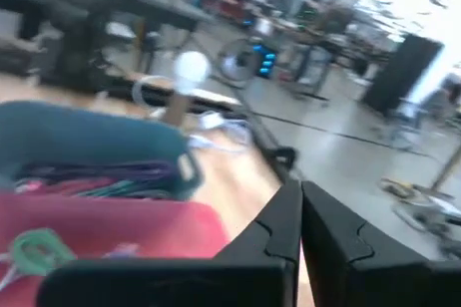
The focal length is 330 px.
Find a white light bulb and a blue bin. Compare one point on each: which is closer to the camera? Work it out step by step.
White light bulb: at (193, 67), depth ≈ 55.0 cm
Blue bin: at (35, 131), depth ≈ 34.7 cm
Compare the depths: 34.7 < 55.0
Answer: blue bin
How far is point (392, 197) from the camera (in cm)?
300.2
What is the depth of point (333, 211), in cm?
7.9
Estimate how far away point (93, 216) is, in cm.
29.5
